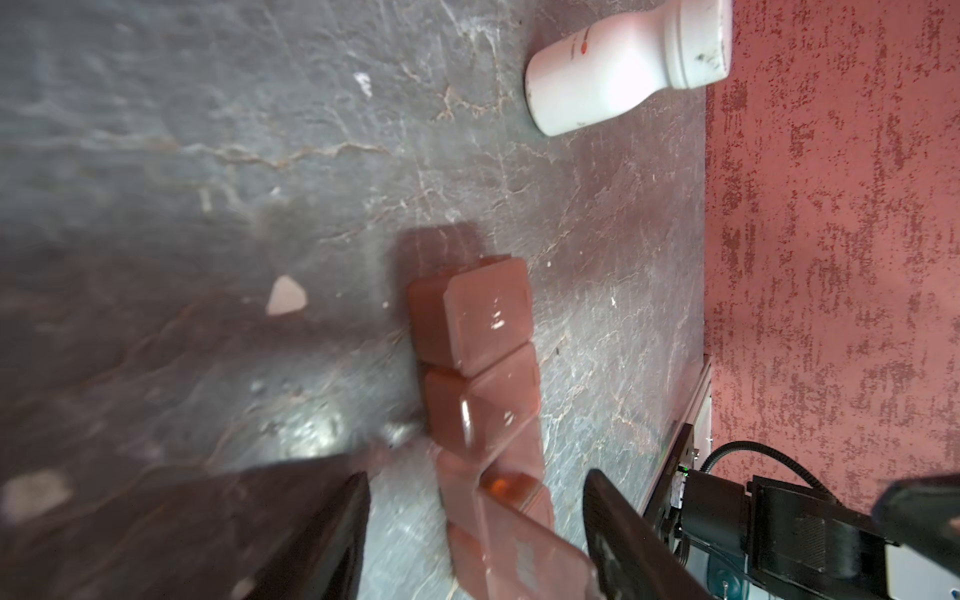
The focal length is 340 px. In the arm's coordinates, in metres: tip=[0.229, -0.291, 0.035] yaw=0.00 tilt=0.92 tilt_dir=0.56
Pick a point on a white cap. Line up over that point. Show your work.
White cap: at (698, 26)
Going straight down, the gripper lands at: (411, 460)
Error right in the picture ≈ 0.063 m
Error up in the picture ≈ 0.133 m
Picture right, in the arm's axes = (cos(yaw), sin(yaw)) = (cos(0.00), sin(0.00)) = (1.000, 0.000)
Picture up, in the arm's axes = (-sin(yaw), cos(yaw)) = (0.000, 1.000)
Move = error right × picture right + error up × picture up = 0.063 × (1.000, 0.000) + 0.133 × (0.000, 1.000) = (0.063, 0.133) m
Target = tip + move = (0.229, -0.291) + (0.063, 0.133) = (0.292, -0.158) m
Distance to move = √(0.063² + 0.133²) = 0.147 m
Lined up already (within 0.02 m)? 0.147 ≥ 0.02, so no
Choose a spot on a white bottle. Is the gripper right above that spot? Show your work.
White bottle: at (591, 76)
Going straight down, the gripper lands at: (411, 460)
Error right in the picture ≈ 0.064 m
Error up in the picture ≈ 0.131 m
Picture right, in the arm's axes = (cos(yaw), sin(yaw)) = (cos(0.00), sin(0.00)) = (1.000, 0.000)
Picture up, in the arm's axes = (-sin(yaw), cos(yaw)) = (0.000, 1.000)
Move = error right × picture right + error up × picture up = 0.064 × (1.000, 0.000) + 0.131 × (0.000, 1.000) = (0.064, 0.131) m
Target = tip + move = (0.229, -0.291) + (0.064, 0.131) = (0.293, -0.160) m
Distance to move = √(0.064² + 0.131²) = 0.146 m
Lined up (within 0.02 m)? 0.146 ≥ 0.02, so no
